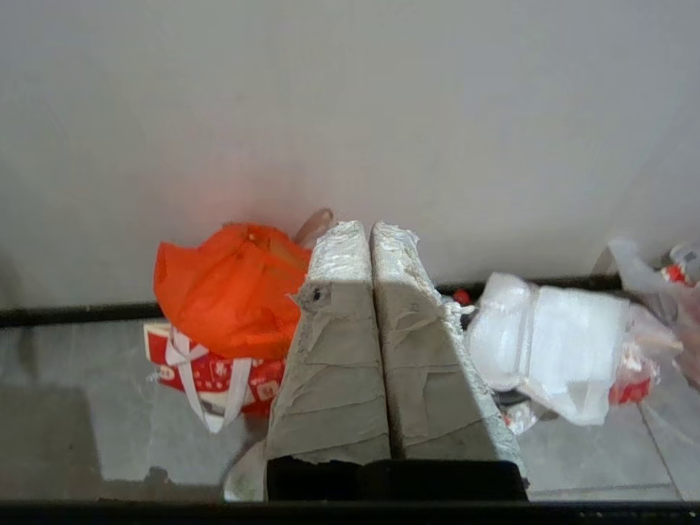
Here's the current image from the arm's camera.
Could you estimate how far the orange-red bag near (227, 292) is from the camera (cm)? Close to 59.8 centimetres.
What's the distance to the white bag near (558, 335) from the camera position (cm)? 75.2 centimetres, roughly.
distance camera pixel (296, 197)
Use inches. Its depth is about 27.7 inches.
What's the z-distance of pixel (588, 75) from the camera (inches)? Close to 23.1 inches.
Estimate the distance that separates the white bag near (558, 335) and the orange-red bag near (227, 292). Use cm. Somewhere around 51.3 centimetres.
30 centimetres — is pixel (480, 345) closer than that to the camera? No.
